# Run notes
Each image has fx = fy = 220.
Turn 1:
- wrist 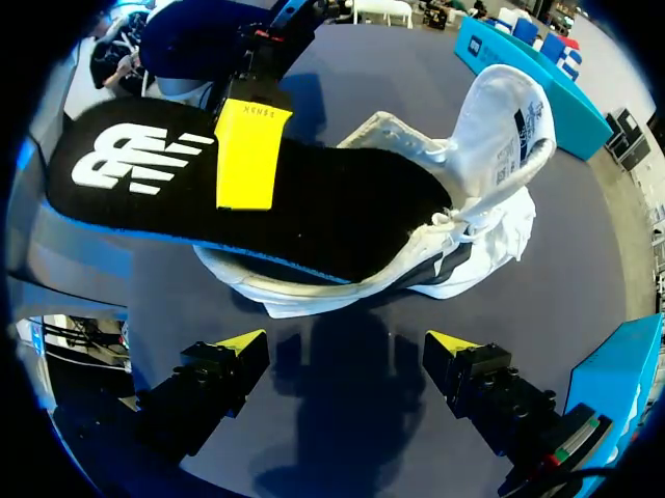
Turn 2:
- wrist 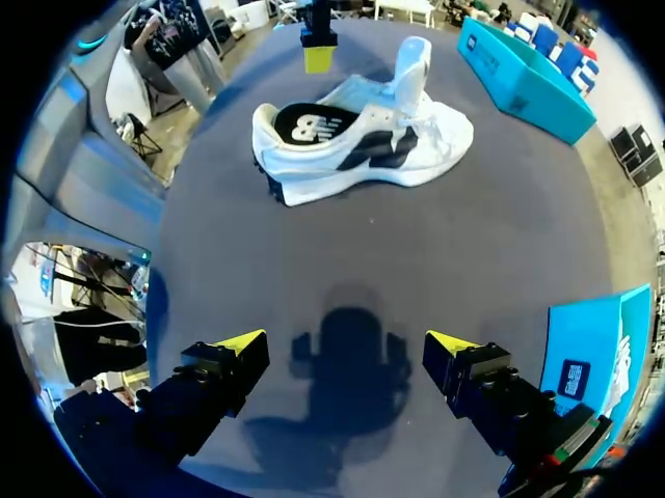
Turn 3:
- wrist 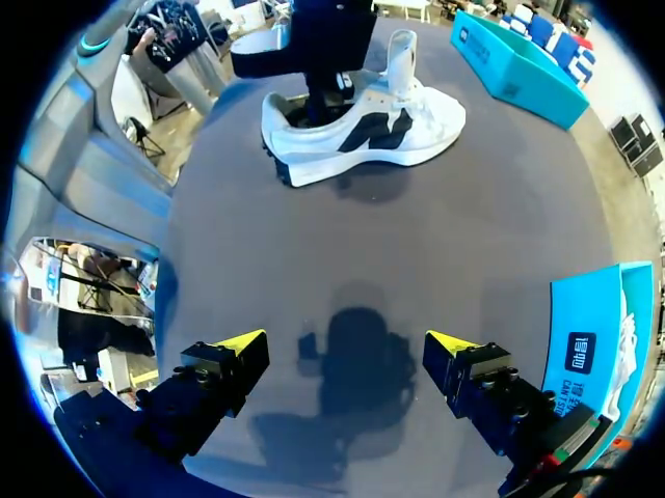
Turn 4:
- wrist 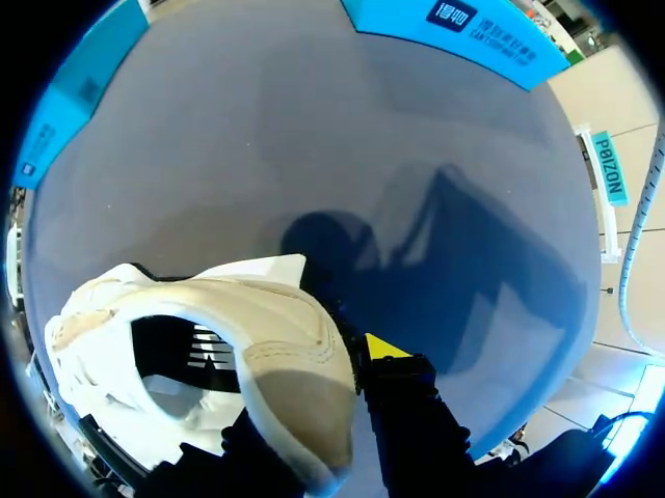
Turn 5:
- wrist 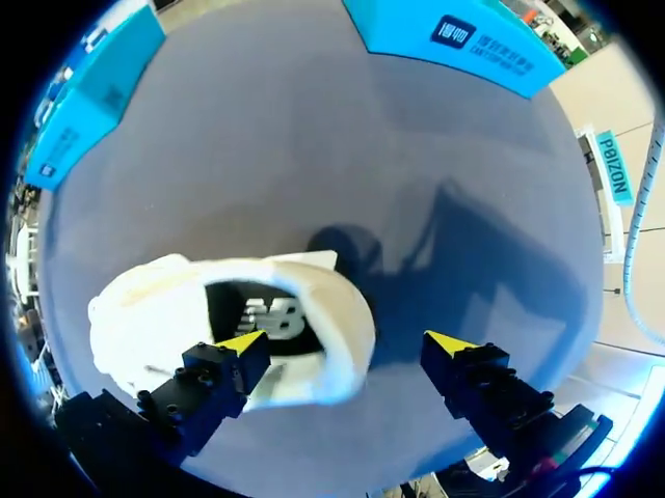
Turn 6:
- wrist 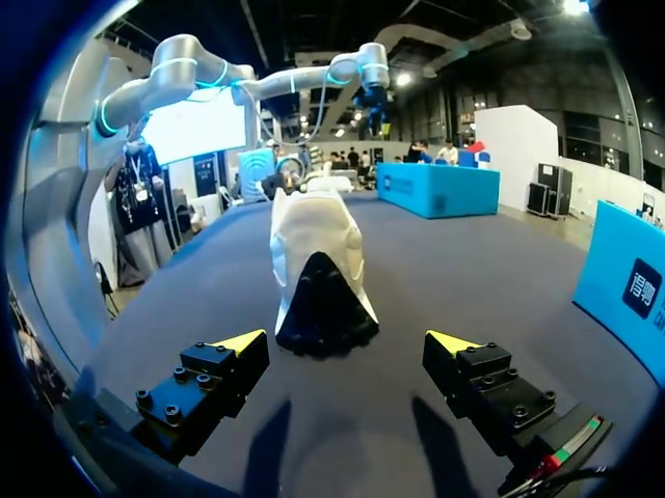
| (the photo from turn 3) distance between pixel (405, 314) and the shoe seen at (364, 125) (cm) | 21.8 |
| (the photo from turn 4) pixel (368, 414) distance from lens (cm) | 15.6 |
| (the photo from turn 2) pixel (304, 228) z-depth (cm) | 25.9 |
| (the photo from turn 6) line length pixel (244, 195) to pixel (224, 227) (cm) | 289.4 |
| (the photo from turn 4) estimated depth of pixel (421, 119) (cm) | 16.9 |
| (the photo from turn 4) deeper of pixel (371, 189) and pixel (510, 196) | pixel (510, 196) |
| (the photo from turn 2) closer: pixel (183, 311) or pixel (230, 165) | pixel (183, 311) |
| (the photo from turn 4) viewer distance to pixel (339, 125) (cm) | 15.5 |
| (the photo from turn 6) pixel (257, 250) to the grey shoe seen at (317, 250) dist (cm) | 29.4 |
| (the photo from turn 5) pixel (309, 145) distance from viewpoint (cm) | 18.8 |
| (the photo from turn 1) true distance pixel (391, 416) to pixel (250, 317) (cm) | 16.4 |
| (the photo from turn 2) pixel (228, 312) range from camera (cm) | 23.9 |
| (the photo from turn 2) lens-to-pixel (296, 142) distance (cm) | 20.3 |
